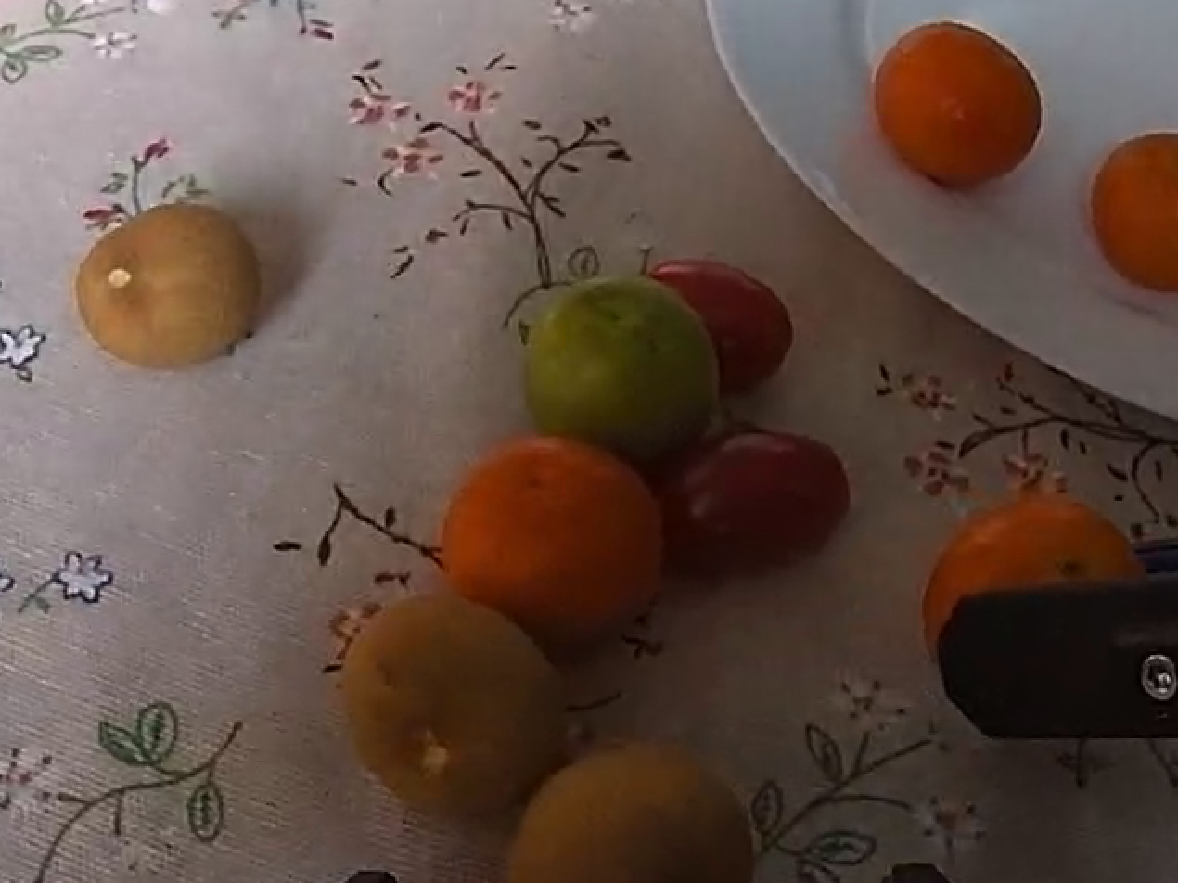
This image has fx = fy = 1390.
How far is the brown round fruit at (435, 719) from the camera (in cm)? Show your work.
Actual size ≈ 2.6 cm
Endpoints: (377, 778), (524, 631)
Apparent size = √((524 - 377)² + (778 - 631)²) = 208 px
Distance from the camera = focal length · actual size / apparent size = 1390 · 2.6 / 208 = 17.4 cm
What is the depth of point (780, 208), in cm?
25.2
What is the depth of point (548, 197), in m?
0.241
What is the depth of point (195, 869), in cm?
16.7
